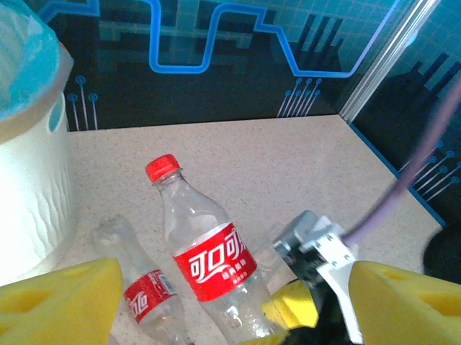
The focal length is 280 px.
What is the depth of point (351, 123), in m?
0.955
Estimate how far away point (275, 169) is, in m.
0.694
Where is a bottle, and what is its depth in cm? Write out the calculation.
Position in the image: (212, 256)
Edges: (179, 267), (237, 233)
Size in the image = √((237 − 179)² + (267 − 233)²) = 67 px
Real size ≈ 5.7 cm
Distance from the camera = focal length × real size ÷ size in the image = 280 × 5.7 ÷ 67 = 23.8 cm
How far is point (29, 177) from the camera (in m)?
0.263
